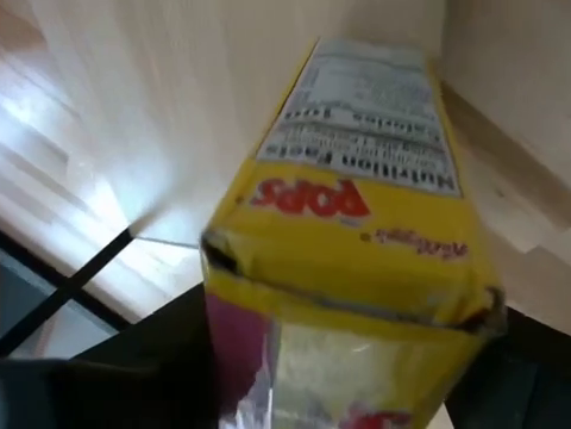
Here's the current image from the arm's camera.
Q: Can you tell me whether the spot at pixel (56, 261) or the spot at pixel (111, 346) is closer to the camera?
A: the spot at pixel (111, 346)
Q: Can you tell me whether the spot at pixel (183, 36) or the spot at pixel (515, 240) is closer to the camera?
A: the spot at pixel (183, 36)
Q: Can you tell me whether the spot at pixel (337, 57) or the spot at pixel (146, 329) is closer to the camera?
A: the spot at pixel (146, 329)
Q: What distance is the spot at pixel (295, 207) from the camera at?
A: about 6.3 cm
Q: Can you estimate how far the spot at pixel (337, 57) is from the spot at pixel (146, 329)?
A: about 9.2 cm
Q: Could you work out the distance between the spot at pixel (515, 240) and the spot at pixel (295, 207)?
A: about 20.1 cm
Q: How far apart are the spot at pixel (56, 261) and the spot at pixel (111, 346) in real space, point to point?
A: about 43.7 cm
